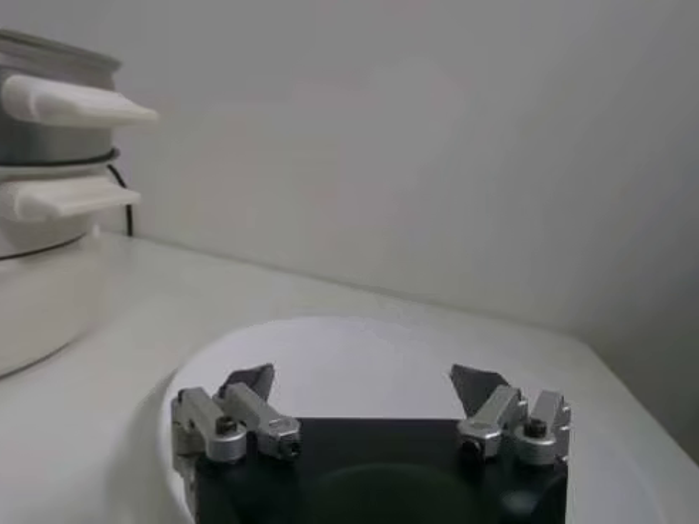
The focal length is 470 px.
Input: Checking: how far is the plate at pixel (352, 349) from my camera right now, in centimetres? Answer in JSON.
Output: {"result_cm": 42.8}
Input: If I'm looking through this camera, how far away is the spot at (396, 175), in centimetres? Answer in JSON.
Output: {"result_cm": 59.4}
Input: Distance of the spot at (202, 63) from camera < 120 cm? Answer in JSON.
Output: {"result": true}
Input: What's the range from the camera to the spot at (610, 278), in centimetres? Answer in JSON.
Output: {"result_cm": 60.5}
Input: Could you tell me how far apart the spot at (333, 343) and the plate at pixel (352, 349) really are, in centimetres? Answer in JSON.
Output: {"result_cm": 1.8}
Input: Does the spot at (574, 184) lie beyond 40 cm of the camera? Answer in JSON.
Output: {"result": true}
